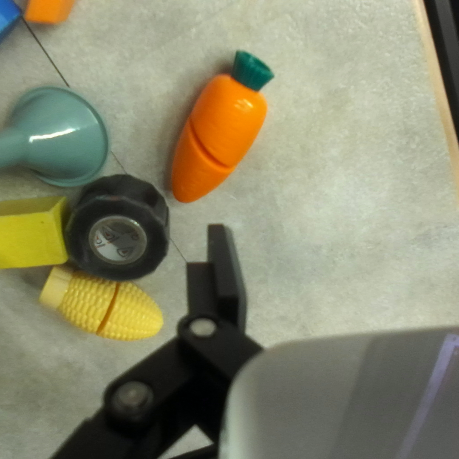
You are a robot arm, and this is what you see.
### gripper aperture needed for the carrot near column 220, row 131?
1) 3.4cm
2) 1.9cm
1) 3.4cm

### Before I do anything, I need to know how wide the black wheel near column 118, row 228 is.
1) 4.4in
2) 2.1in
2) 2.1in

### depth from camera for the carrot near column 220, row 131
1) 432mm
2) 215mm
2) 215mm

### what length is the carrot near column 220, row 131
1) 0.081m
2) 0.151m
1) 0.081m

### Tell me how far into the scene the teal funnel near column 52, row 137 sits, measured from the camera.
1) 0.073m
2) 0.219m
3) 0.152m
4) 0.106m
2) 0.219m

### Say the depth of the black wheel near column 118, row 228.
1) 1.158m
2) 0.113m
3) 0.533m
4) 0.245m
4) 0.245m

